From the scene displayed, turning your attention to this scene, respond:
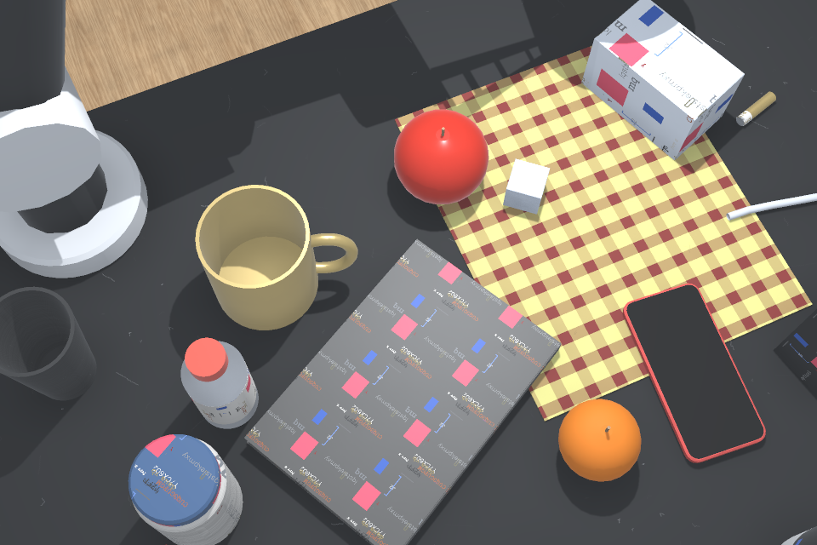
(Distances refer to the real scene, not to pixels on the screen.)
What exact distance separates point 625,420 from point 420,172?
0.871ft

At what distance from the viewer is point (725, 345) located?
88.0 cm

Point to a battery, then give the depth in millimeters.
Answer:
(756, 109), 969 millimeters

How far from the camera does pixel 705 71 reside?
0.91 meters

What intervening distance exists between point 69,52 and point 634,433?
4.633ft

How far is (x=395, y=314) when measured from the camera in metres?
0.88

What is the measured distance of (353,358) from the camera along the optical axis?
0.86m

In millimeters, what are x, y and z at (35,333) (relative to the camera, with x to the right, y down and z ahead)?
(-305, 50, 846)

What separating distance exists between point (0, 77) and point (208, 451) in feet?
0.96

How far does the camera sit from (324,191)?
3.095ft

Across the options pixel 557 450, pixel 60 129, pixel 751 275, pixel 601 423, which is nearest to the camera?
pixel 60 129

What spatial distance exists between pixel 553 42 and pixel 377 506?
48.1cm

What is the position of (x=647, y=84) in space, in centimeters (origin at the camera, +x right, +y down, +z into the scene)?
(20.9, -16.5, 90.8)

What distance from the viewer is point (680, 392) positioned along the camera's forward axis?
86.3 cm

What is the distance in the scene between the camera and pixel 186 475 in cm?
73.2

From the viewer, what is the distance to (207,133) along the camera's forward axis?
96.6 cm

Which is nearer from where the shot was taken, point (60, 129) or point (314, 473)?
point (60, 129)

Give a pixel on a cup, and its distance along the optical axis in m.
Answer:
[41, 341], 0.860 m

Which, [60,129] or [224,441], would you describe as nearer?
[60,129]
